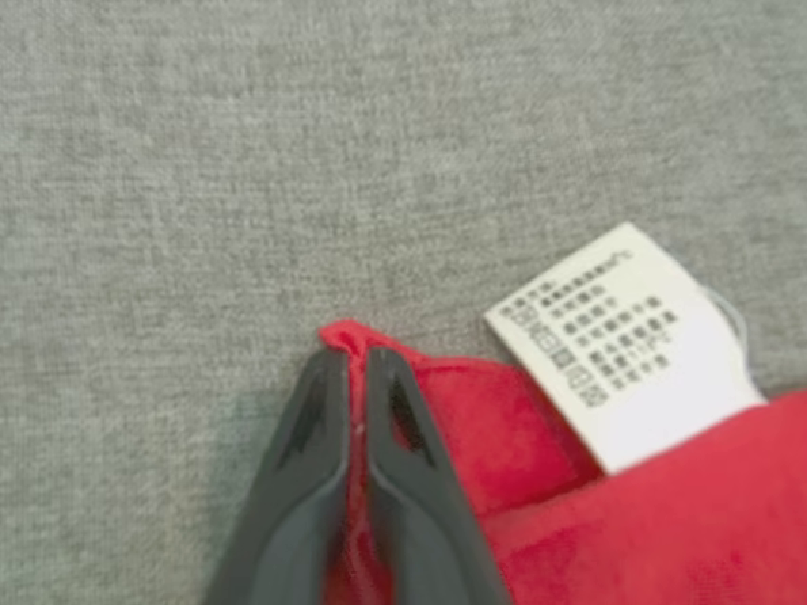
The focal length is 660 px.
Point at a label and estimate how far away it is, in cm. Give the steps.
Position in the image: (616, 333)
Edges: (564, 259), (688, 437)
Size in pixels = √((688 − 564)² + (437 − 259)²) = 217 px
True size ≈ 2.9 cm
Depth = focal length × true size ÷ size in pixels = 660 × 2.9 ÷ 217 = 8.8 cm
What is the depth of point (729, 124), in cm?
10.0
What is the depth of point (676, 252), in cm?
9.5
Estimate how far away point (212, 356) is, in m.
0.087
